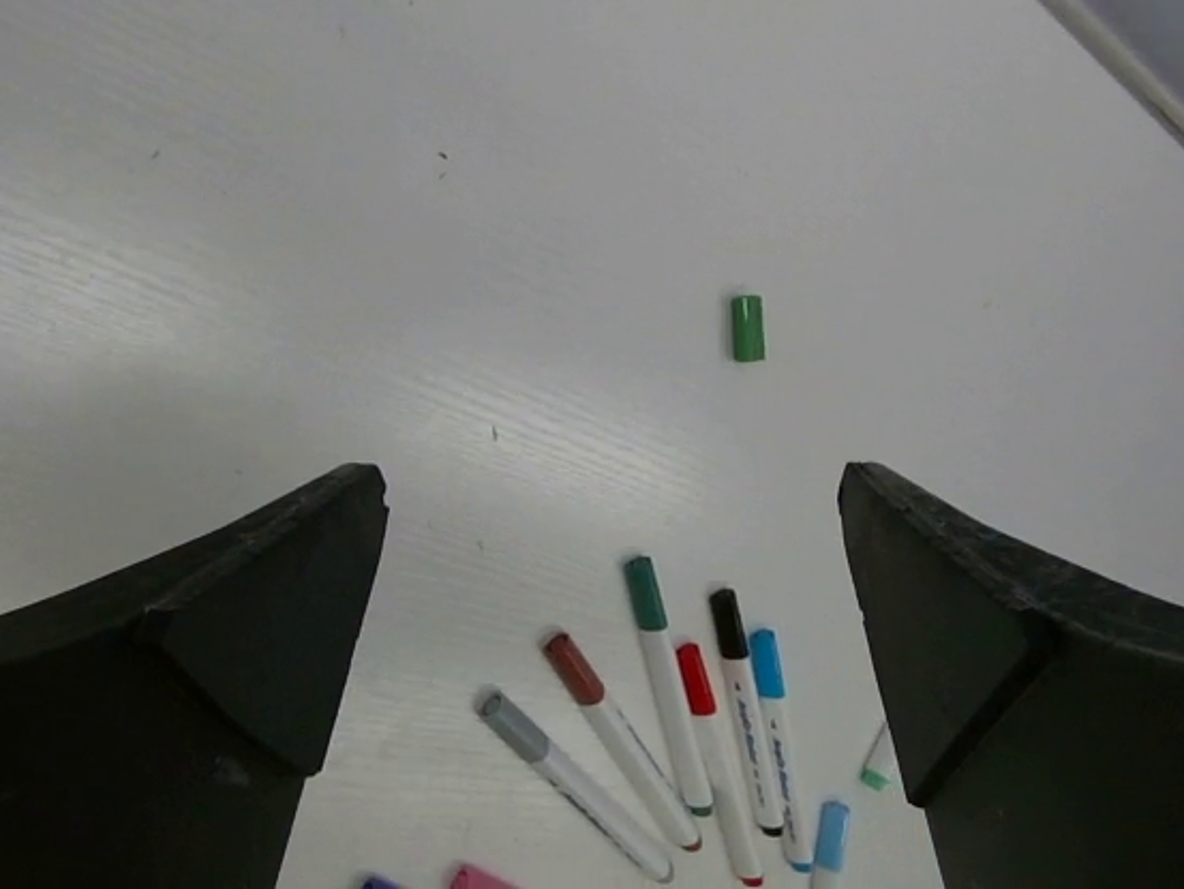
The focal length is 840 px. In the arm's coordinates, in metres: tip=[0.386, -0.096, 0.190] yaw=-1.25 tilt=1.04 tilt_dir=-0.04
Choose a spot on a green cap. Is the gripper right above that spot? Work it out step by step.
Green cap: at (641, 577)
Going straight down, the gripper lands at: (370, 452)
Gap right in the image ≈ 0.112 m
Gap up in the image ≈ -0.055 m
Image right, in the arm's axes = (cos(yaw), sin(yaw)) = (cos(-1.25), sin(-1.25)) = (0.315, -0.949)
Image up, in the arm's axes = (-sin(yaw), cos(yaw)) = (0.949, 0.315)
Move = gap right × image right + gap up × image up = 0.112 × (0.315, -0.949) + (-0.055) × (0.949, 0.315) = (-0.017, -0.124) m
Target = tip + move = (0.386, -0.096) + (-0.017, -0.124) = (0.369, -0.220) m
Distance to move = √((-0.017)² + (-0.124)²) = 0.125 m
Lined up (within 0.02 m)? 0.125 ≥ 0.02, so no
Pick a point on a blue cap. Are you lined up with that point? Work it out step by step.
Blue cap: at (769, 675)
Going straight down, the gripper lands at: (370, 452)
Gap right in the image ≈ 0.183 m
Gap up in the image ≈ -0.108 m
Image right, in the arm's axes = (cos(yaw), sin(yaw)) = (cos(-1.25), sin(-1.25)) = (0.315, -0.949)
Image up, in the arm's axes = (-sin(yaw), cos(yaw)) = (0.949, 0.315)
Move = gap right × image right + gap up × image up = 0.183 × (0.315, -0.949) + (-0.108) × (0.949, 0.315) = (-0.045, -0.208) m
Target = tip + move = (0.386, -0.096) + (-0.045, -0.208) = (0.341, -0.304) m
Distance to move = √((-0.045)² + (-0.208)²) = 0.213 m
Lined up (within 0.02 m)? 0.213 ≥ 0.02, so no
